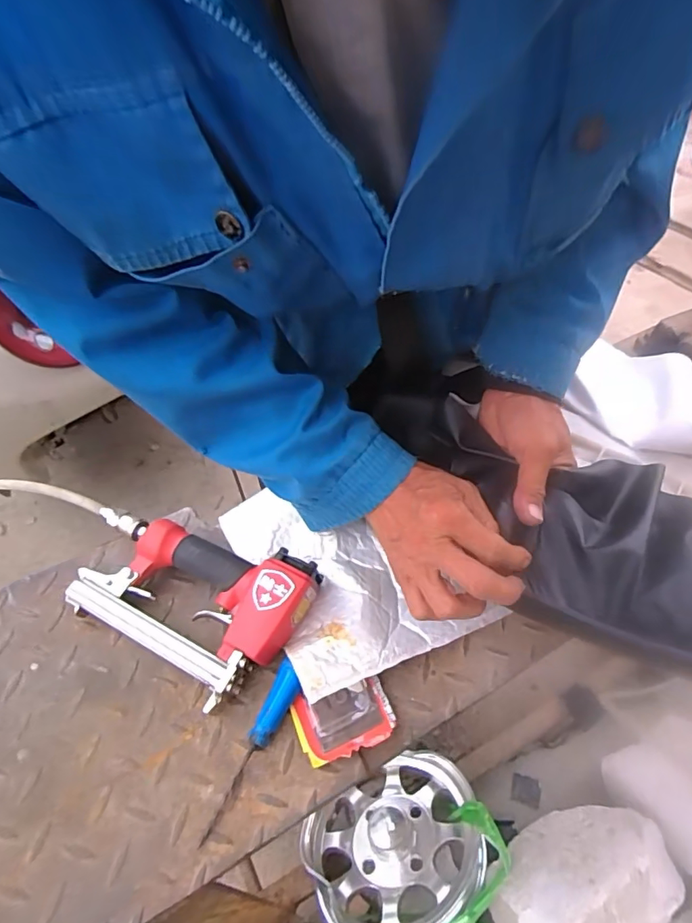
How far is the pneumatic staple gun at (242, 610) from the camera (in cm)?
44.7
